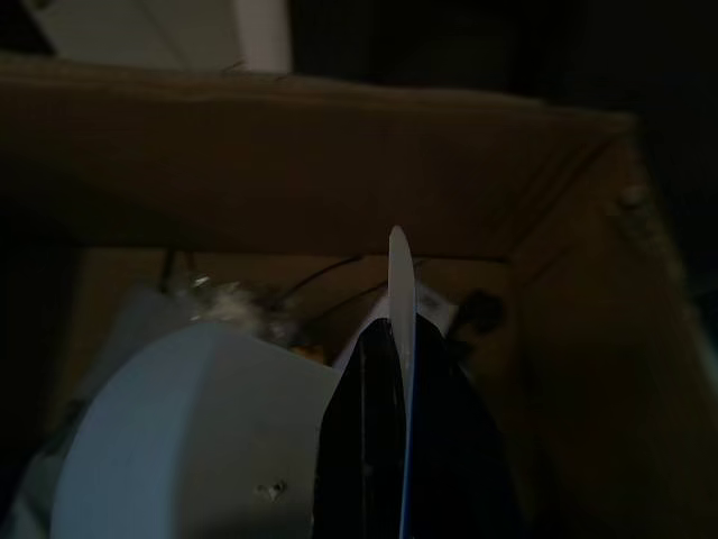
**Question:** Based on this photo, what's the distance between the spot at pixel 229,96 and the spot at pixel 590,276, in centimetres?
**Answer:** 21.7 centimetres

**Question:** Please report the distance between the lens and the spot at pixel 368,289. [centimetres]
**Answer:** 34.8 centimetres

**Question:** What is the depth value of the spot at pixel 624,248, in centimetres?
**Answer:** 23.3 centimetres

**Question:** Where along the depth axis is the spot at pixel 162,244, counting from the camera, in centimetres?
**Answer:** 33.9 centimetres

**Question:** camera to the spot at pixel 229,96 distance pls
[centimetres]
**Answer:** 21.7 centimetres

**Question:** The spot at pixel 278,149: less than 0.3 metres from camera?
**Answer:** yes

